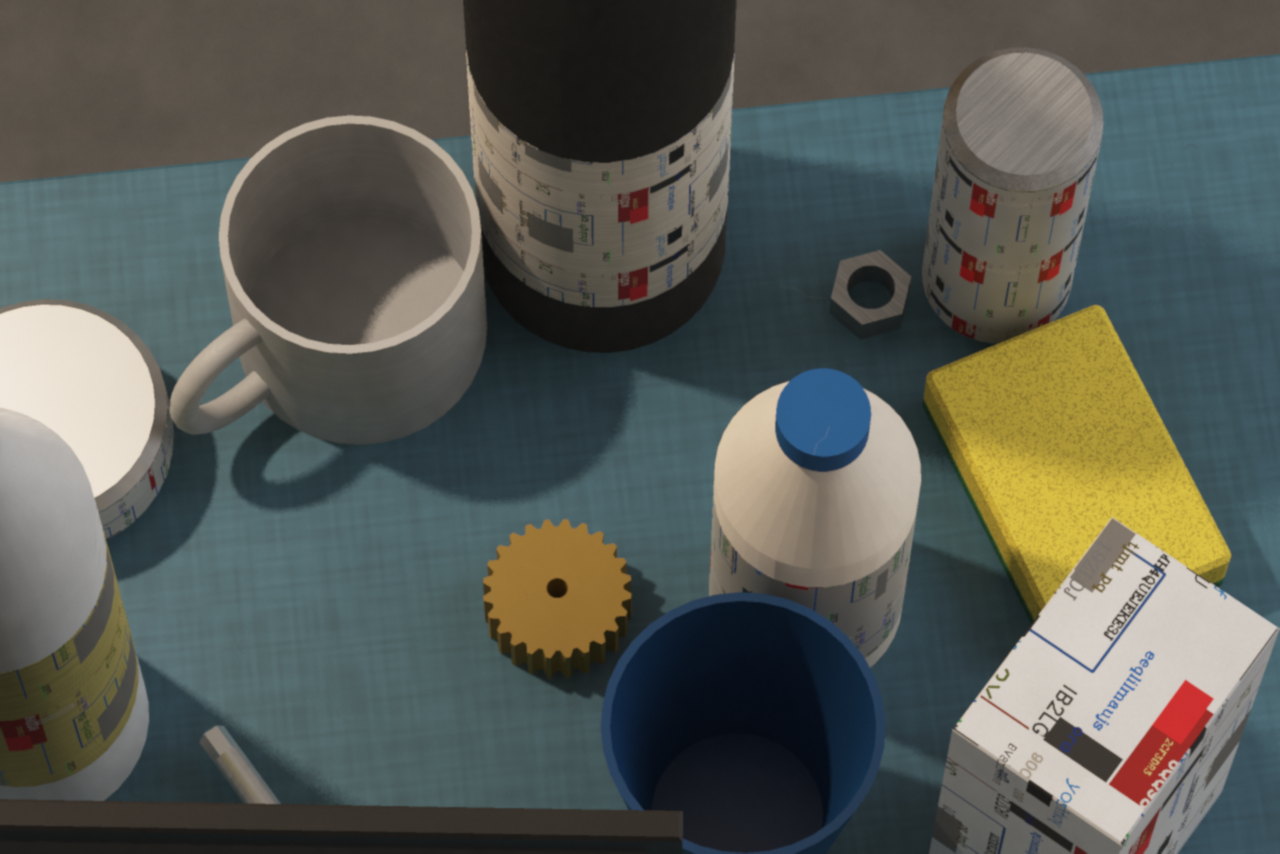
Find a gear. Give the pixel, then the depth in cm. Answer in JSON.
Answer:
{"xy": [557, 598], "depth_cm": 168.0}

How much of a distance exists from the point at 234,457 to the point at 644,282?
6.27 inches

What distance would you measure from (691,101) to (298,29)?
99.3 cm

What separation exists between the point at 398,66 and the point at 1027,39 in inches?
12.81

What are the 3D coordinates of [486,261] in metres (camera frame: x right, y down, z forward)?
(-0.054, -0.058, 1.731)

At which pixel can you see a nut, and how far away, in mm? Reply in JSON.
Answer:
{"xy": [874, 272], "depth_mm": 1741}

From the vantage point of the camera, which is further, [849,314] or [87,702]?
[849,314]

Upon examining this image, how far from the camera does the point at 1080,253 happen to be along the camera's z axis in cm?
175.3

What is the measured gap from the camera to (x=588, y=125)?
1.569 m

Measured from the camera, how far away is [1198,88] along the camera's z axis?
177.8 centimetres

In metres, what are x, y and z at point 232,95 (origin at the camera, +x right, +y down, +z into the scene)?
(-0.210, -0.170, 2.533)

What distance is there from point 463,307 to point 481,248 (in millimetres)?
22

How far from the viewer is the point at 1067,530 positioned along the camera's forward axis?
1.684m

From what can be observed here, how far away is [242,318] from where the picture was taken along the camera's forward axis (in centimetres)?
167.2

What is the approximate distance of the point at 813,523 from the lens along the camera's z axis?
1572 mm

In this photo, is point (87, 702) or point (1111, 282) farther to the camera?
point (1111, 282)

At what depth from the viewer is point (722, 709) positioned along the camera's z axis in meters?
1.663

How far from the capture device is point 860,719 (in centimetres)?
160.5

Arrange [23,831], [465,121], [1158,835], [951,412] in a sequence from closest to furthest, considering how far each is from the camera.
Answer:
[23,831] < [1158,835] < [951,412] < [465,121]
